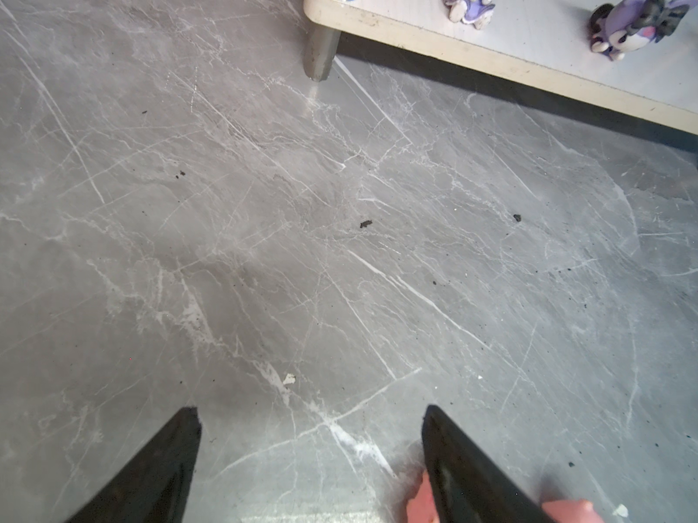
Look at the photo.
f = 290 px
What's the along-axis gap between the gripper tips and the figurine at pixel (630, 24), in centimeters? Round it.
Approx. 19 cm.
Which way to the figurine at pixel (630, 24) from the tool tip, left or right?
Right, no doubt.
